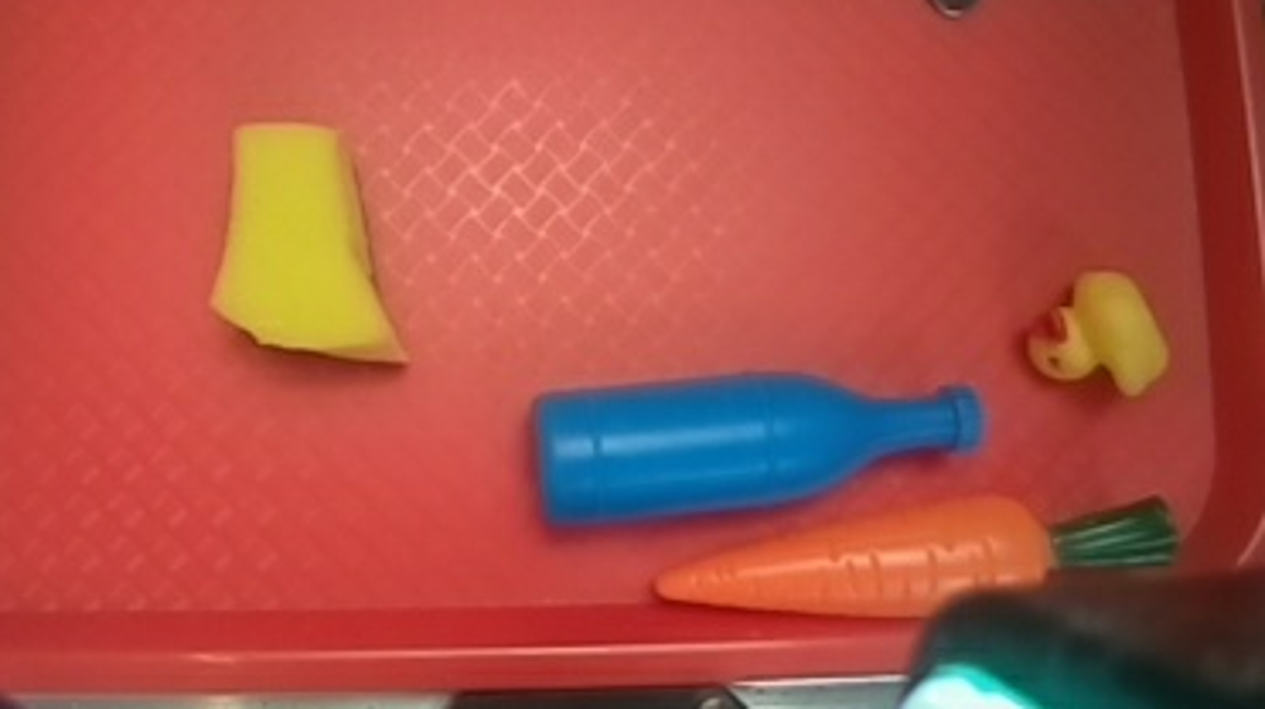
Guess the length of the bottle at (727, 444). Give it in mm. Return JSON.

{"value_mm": 108}

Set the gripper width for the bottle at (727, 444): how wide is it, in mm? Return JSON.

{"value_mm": 30}

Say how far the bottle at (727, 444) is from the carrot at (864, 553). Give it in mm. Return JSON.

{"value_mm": 43}

